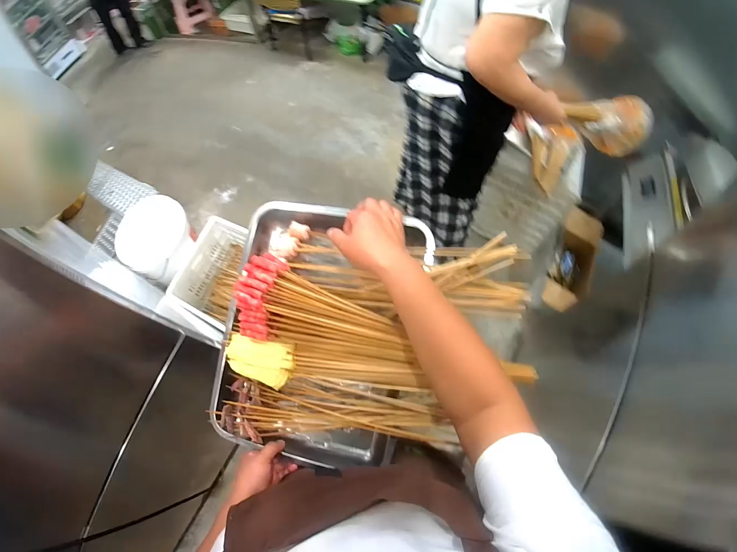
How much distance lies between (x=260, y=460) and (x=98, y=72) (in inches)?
136.54

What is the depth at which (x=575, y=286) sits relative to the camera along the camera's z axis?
4.349 ft

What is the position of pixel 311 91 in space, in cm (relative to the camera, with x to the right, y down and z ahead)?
(-33.2, -115.4, 188.1)

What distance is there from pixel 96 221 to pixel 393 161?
178.4cm

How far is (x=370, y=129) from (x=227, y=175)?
824 millimetres

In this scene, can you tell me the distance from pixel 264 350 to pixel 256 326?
0.037 metres

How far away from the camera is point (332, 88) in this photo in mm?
1882

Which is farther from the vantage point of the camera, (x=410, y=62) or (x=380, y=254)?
(x=410, y=62)

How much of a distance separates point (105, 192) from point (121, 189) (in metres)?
0.136

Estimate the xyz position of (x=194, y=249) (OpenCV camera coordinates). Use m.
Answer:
(-0.676, -0.105, 1.210)

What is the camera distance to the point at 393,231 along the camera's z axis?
440 mm

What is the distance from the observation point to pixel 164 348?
1.656 feet

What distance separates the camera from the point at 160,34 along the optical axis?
223.0 cm

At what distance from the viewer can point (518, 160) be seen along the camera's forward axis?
1162 mm

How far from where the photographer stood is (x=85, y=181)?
1.665 metres

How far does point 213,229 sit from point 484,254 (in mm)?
1135

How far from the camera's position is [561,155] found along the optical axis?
1014 mm

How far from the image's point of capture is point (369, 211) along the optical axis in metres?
0.453

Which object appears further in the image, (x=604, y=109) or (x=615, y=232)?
(x=615, y=232)

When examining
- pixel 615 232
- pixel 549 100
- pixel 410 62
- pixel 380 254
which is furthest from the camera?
pixel 615 232

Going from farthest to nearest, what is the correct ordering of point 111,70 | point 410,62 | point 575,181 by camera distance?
point 111,70 > point 575,181 > point 410,62

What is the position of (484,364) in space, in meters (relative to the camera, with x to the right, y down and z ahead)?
(0.121, 0.091, 0.331)
